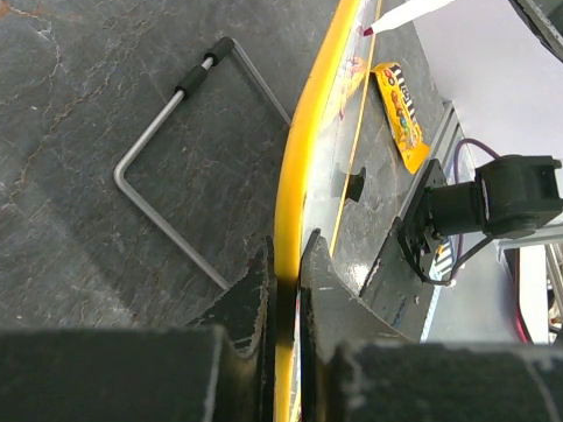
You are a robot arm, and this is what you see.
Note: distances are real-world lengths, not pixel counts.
How distant is the spot at pixel (527, 196) from the spot at pixel (162, 37)? Reply in plain English.

Somewhere around 39.8 cm.

please estimate depth for the spot at pixel (162, 37)
Reply in plain English.

Looks like 27.7 cm.

The spot at pixel (527, 196) — depth? Reply in plain English.

Looks like 47.4 cm.

What distance is there between the spot at pixel (543, 203) and the spot at pixel (284, 113)? Reply in plain English.

Approximately 29.9 cm.

In terms of distance to the camera, which is greater: the spot at pixel (379, 102) or the spot at pixel (283, 252)? Reply in plain English.

It would be the spot at pixel (379, 102).

